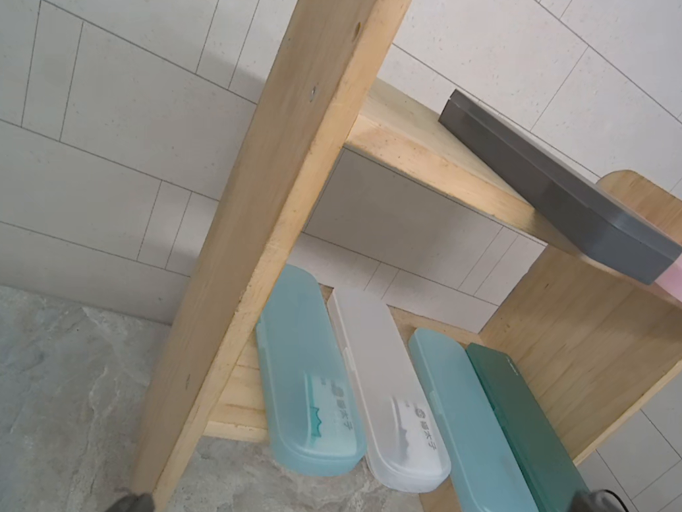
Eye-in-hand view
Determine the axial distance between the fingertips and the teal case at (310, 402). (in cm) 18.7
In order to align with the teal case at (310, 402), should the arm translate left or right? left
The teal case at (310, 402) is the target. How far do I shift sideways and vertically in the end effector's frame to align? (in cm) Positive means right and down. (-4.1, 15.0)
